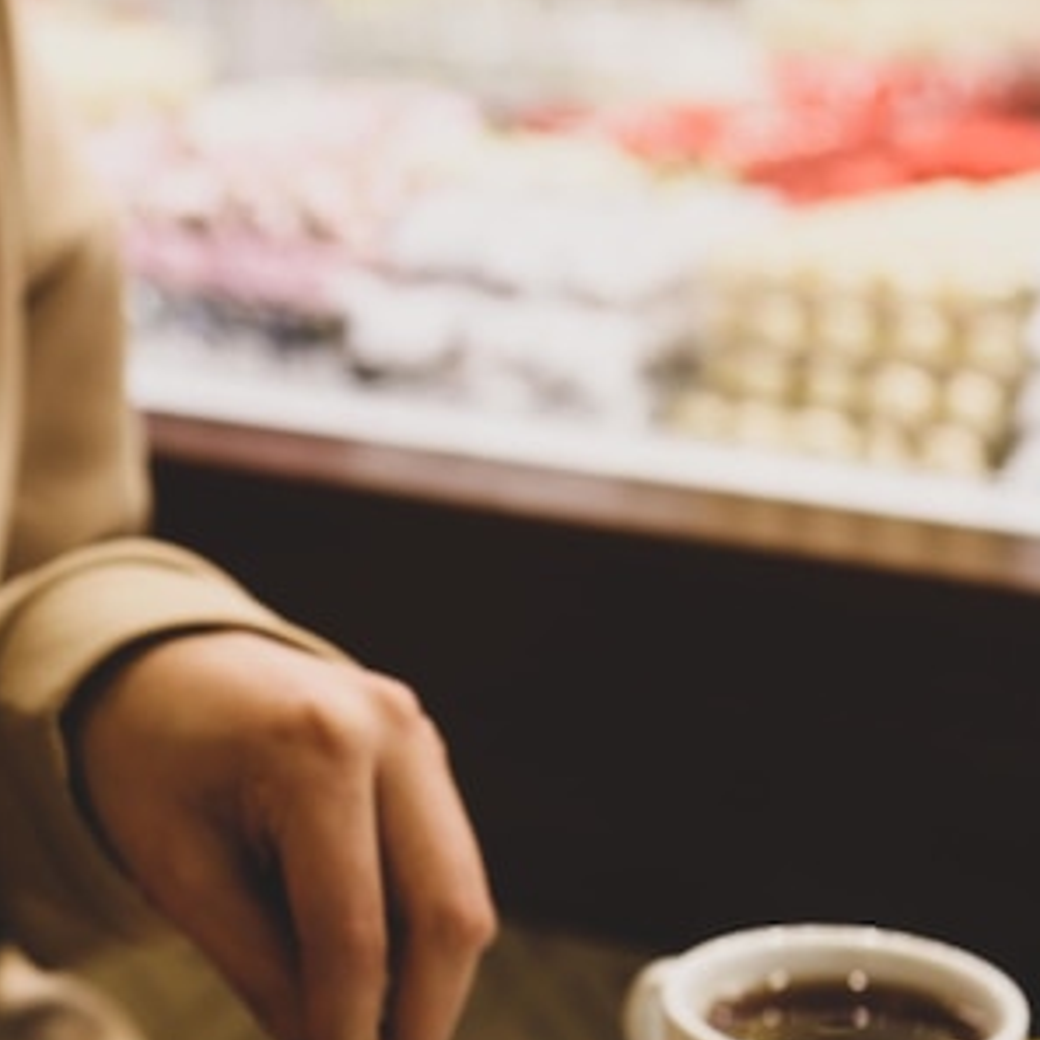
What's the z-distance of the beige coat sleeve at 68,562 from the camera in mm?
=> 1044
